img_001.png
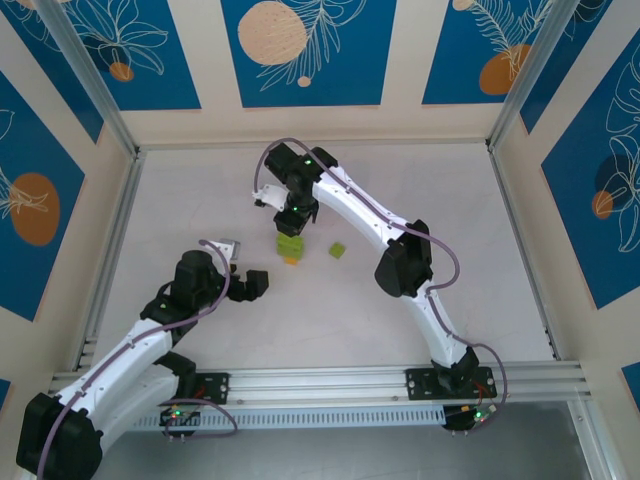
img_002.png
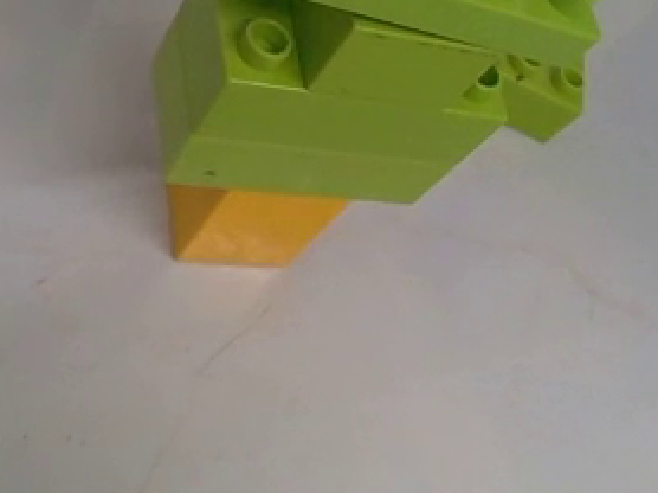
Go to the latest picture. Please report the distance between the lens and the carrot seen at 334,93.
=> 6.9 inches
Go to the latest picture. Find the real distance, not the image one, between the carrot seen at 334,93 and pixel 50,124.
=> 3.7 inches
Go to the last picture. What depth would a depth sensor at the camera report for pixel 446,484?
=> 9.6 inches
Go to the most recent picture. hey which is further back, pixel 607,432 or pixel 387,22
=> pixel 607,432
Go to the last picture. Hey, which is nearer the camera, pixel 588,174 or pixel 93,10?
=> pixel 93,10
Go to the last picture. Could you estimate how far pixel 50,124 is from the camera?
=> 9.2 inches
